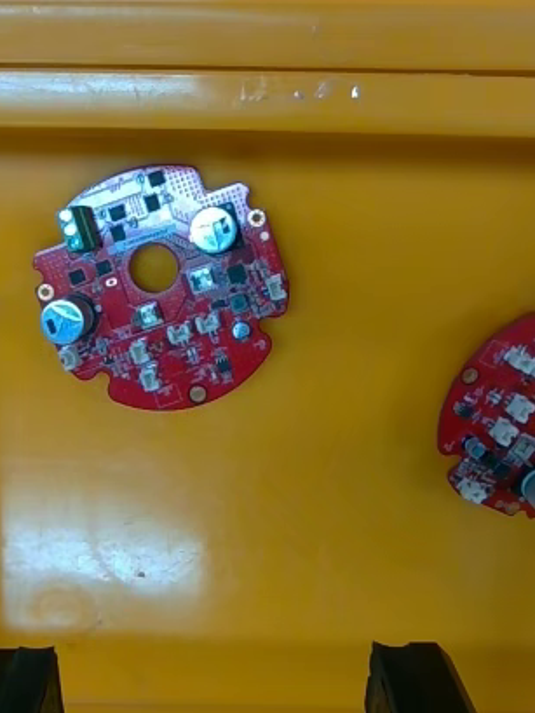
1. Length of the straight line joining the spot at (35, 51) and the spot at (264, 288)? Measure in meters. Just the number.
0.113
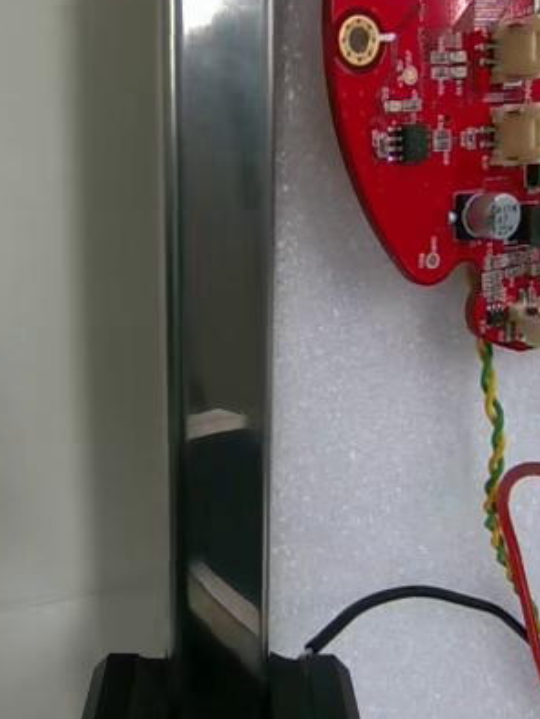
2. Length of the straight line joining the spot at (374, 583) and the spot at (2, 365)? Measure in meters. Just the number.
0.084
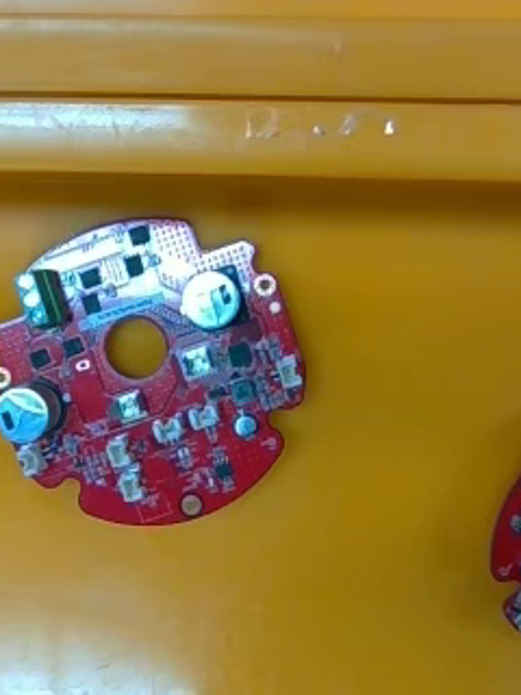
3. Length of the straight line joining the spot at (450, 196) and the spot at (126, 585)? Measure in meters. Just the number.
0.160
